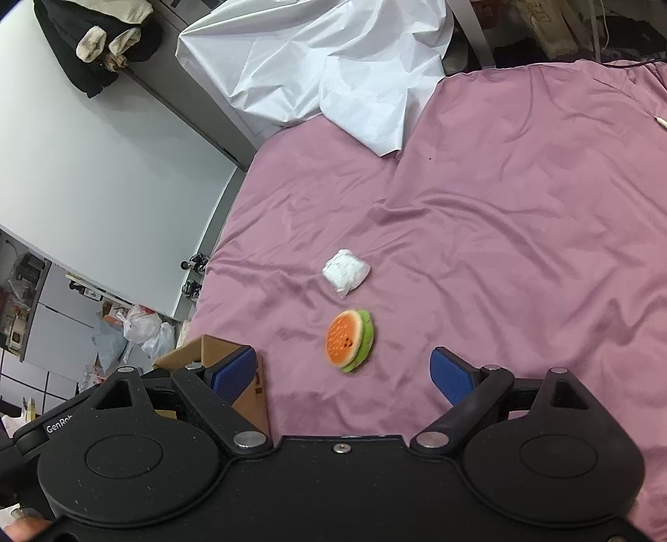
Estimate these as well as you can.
> Can you tell if the point at <292, 292> is more than 20 cm away from the camera? Answer in JSON.
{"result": true}
> Can you tell if the point at <386, 25> is more than 20 cm away from the camera? Answer in JSON.
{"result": true}
> Can you tell if the point at <377, 150> is more than 70 cm away from the camera? Answer in JSON.
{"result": false}
> Can you tell if the point at <230, 286> is more than 30 cm away from the camera? Answer in JSON.
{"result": true}
> Can you tell if the point at <81, 337> is more than 110 cm away from the camera? Answer in JSON.
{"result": true}
> Can you tell if the point at <560, 214> is more than 10 cm away from the camera? Answer in JSON.
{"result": true}
